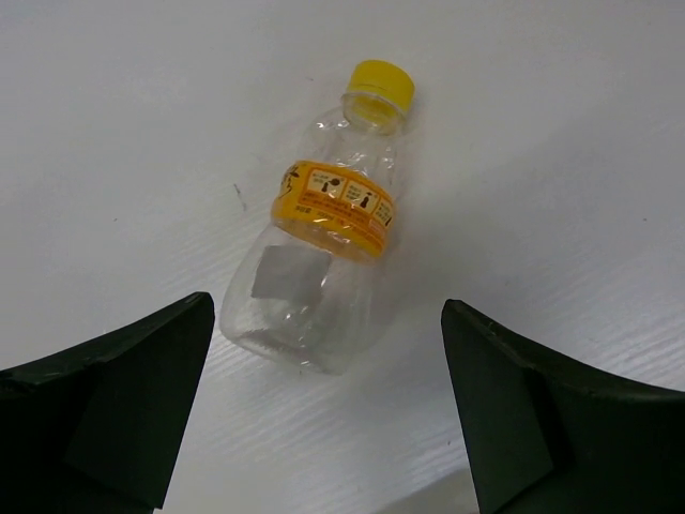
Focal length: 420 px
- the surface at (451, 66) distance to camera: 23 centimetres.
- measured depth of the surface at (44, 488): 7 centimetres.
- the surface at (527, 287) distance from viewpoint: 22 centimetres.
